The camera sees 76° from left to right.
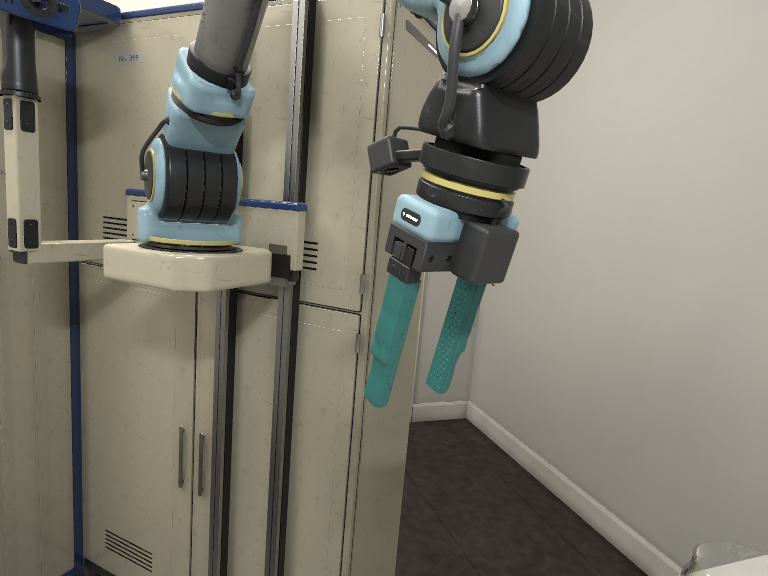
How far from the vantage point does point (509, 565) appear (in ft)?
5.293

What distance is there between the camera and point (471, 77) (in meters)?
0.278

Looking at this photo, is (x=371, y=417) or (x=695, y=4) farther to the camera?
(x=695, y=4)

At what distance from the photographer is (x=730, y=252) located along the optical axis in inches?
55.36

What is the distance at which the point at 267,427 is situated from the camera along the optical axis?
0.925 m

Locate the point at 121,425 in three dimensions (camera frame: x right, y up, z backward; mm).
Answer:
(-593, -311, -1110)

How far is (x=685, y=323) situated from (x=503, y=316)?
0.996 meters

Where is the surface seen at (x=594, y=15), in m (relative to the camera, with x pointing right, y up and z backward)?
(0.827, 1.070, -1.930)

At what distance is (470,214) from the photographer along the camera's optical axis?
0.295 m

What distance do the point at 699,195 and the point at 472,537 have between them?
1.355 metres

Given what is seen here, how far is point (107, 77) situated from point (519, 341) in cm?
192.5

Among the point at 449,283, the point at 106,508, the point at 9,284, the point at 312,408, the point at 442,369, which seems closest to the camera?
the point at 442,369

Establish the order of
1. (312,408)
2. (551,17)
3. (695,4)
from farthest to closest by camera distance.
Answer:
(695,4) → (312,408) → (551,17)

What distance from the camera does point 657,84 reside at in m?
1.650

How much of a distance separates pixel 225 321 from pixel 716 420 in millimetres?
1405

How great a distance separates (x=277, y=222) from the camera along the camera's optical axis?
80.4 centimetres

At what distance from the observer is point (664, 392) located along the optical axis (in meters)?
1.596

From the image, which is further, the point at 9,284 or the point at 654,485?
the point at 654,485

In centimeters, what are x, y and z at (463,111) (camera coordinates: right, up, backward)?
(4.5, 10.0, -27.8)

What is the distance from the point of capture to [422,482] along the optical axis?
2.066 m

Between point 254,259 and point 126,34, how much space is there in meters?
0.607

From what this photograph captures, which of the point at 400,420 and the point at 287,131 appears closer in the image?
the point at 287,131

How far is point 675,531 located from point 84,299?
1.814 meters
